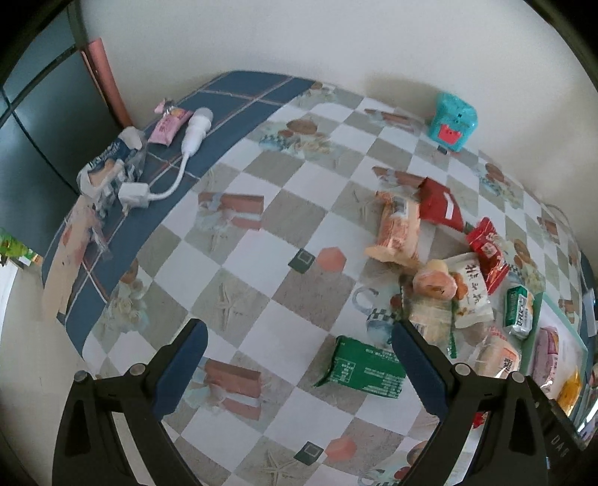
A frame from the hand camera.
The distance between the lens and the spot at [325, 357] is 20.6 cm.
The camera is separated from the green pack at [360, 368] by 17.8 cm.
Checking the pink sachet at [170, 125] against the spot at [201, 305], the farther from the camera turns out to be the pink sachet at [170, 125].
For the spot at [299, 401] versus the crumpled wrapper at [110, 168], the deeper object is the crumpled wrapper at [110, 168].
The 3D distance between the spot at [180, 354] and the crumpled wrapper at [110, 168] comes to 39.5 cm.
